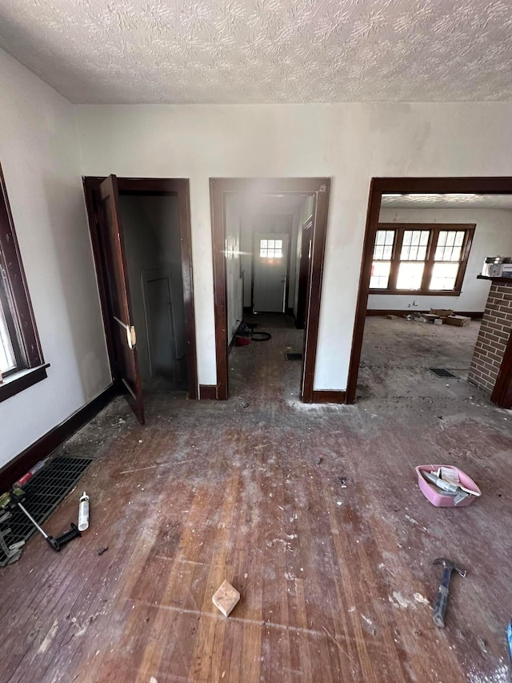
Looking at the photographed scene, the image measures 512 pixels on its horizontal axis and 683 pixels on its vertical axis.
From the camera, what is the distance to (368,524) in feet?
5.17

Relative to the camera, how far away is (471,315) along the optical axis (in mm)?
7152

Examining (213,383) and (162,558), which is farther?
(213,383)

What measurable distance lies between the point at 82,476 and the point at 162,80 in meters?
2.73

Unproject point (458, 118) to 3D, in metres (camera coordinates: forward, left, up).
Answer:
(2.14, -1.56, 1.71)

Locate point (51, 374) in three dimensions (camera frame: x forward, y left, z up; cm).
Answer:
(208, 154, -25)

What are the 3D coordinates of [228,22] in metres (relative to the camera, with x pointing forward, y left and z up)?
(1.38, 0.14, 1.59)

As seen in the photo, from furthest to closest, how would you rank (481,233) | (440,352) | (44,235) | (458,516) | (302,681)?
1. (481,233)
2. (440,352)
3. (44,235)
4. (458,516)
5. (302,681)

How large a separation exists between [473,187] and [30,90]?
3.32m

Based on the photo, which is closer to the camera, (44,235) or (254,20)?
(254,20)

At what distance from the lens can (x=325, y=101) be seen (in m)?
2.13

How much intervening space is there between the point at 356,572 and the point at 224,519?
2.35 feet

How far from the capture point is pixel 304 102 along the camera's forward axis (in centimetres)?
214

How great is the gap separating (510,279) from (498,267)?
28 cm

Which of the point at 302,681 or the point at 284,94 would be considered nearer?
the point at 302,681

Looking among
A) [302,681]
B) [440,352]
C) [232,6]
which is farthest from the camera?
[440,352]

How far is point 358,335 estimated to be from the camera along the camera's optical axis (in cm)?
265

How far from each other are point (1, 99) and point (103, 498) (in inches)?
98.0

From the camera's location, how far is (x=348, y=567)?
4.45ft

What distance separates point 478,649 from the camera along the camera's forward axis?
1076 mm

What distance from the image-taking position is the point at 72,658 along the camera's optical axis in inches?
40.6

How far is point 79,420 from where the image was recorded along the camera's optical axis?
7.69ft

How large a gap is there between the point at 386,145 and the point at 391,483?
8.34ft
